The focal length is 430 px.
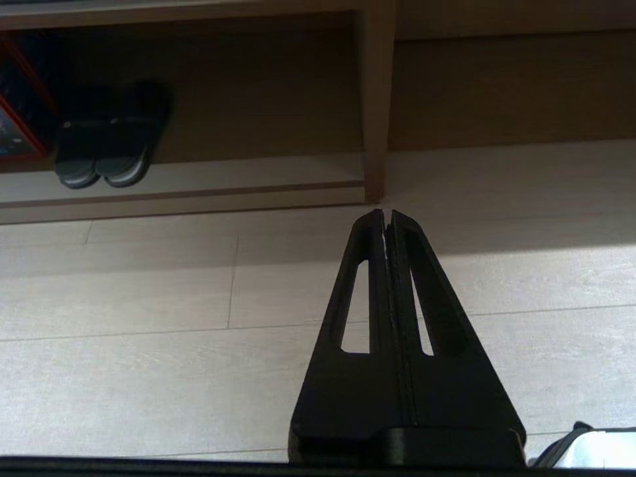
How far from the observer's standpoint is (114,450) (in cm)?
66.7

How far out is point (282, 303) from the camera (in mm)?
783

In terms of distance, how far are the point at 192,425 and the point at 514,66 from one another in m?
1.065

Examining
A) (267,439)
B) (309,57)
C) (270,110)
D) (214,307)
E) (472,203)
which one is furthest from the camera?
(309,57)

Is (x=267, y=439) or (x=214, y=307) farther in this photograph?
(x=214, y=307)

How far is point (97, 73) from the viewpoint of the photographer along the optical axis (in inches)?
40.95

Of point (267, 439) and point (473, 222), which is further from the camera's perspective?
point (473, 222)

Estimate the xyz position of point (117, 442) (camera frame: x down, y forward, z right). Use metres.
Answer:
(0.316, 0.684, -0.310)

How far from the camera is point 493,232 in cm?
81.6

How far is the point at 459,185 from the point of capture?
88.0cm

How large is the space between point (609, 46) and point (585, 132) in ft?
1.083

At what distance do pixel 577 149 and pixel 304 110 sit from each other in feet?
1.967

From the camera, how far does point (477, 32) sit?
3.615ft

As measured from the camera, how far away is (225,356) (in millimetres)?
741

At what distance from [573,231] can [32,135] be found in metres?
1.067

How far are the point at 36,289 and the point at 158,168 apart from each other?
1.049ft

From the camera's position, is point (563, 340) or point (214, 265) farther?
point (214, 265)

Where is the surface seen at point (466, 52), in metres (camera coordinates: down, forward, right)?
(-0.481, 1.086, 0.385)

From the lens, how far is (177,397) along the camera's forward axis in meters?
0.713

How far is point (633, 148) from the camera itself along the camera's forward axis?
88.5 centimetres

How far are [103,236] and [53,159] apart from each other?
0.187 m

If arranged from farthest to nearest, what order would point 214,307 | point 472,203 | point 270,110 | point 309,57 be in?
point 309,57
point 270,110
point 472,203
point 214,307

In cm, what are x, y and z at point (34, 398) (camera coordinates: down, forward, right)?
(26.3, 73.3, -46.4)
